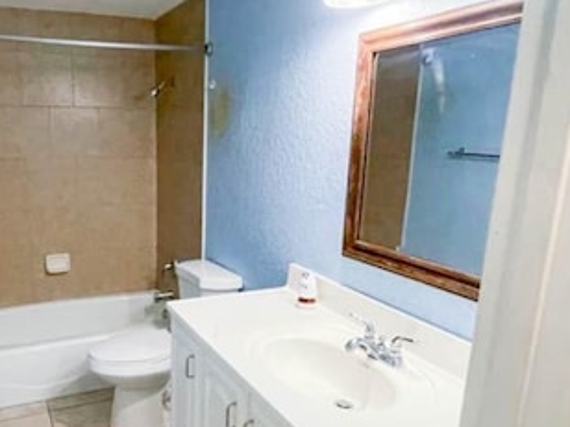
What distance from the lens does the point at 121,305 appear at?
10.4ft

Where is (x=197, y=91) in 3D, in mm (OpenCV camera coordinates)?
(-473, -637, 2636)

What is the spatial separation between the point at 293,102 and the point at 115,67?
1545 millimetres

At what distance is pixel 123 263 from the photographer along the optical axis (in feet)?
10.6

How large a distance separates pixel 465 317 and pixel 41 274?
251 cm

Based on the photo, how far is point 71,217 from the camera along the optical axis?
299 cm

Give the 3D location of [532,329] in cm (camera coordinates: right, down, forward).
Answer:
(22, 11, 52)

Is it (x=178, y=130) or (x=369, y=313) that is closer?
(x=369, y=313)

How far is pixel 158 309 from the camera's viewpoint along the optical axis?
315 cm

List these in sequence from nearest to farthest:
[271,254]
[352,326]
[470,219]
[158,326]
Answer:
1. [470,219]
2. [352,326]
3. [271,254]
4. [158,326]

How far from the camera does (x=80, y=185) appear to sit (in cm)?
299

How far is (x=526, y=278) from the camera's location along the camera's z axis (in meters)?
0.53

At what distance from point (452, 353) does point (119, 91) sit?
244 cm

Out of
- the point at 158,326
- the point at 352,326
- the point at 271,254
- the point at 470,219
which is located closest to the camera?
the point at 470,219

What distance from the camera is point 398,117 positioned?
1623mm

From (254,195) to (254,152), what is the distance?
0.18 metres

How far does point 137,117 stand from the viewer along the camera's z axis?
312 cm

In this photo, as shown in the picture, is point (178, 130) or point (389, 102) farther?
point (178, 130)

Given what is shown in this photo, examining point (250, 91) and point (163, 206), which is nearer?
point (250, 91)

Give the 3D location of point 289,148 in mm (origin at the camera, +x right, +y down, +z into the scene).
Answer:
(1, -246, 2007)

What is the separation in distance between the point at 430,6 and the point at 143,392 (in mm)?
1898

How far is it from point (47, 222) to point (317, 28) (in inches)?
79.8

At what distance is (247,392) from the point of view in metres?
1.33
